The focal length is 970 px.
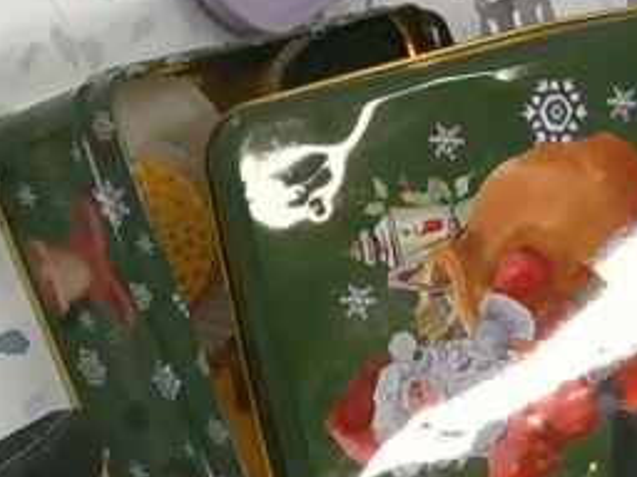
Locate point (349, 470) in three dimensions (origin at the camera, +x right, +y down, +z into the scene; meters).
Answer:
(0.008, 0.056, 0.234)

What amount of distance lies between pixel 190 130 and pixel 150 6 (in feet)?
0.175

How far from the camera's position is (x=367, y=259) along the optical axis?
0.758ft

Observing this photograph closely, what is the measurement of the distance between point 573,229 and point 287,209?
0.252ft

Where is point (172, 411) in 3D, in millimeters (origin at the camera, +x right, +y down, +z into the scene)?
(-37, 45, 253)

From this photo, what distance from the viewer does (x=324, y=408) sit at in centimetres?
23.0

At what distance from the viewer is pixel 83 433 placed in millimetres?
144

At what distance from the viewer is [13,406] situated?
0.265 metres

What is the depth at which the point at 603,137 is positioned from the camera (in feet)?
0.812

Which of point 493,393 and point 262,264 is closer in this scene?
point 262,264

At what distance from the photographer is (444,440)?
241mm

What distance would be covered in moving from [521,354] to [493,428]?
0.067 feet

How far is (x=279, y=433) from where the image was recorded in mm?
230

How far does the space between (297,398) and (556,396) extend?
71 millimetres

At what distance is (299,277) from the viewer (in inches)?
8.90

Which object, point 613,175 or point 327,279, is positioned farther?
point 613,175

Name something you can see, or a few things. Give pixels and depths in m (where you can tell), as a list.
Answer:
- tin (105, 386): 0.266 m
- yellow cookie (170, 222)

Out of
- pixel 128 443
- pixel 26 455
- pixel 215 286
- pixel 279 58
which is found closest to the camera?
pixel 26 455
